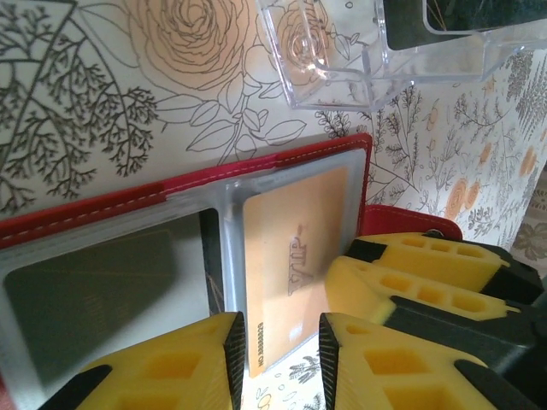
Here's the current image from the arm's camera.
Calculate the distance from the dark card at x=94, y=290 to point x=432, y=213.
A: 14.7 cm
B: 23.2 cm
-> B
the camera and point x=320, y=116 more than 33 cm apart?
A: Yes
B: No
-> B
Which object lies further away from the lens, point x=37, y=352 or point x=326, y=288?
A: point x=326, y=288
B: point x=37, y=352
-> A
